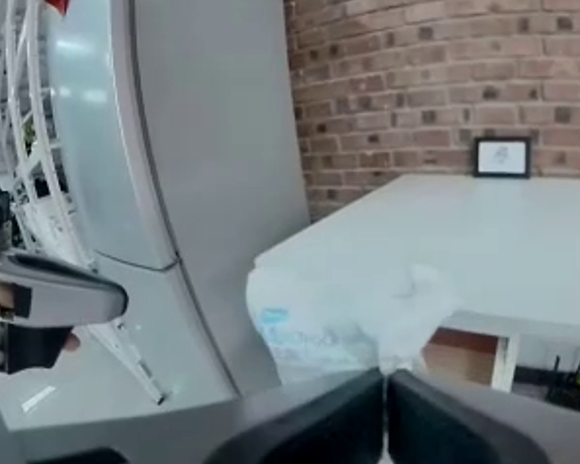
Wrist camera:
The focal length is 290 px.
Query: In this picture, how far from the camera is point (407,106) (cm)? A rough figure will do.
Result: That's 75 centimetres.
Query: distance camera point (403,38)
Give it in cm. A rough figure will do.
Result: Looks like 69 centimetres.
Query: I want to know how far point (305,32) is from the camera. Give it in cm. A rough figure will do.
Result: About 88 centimetres from the camera.
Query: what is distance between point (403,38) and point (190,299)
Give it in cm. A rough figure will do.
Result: roughly 87 centimetres
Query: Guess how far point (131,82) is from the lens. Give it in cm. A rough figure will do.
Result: About 54 centimetres from the camera.
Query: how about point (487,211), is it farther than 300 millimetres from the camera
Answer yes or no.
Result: Yes.
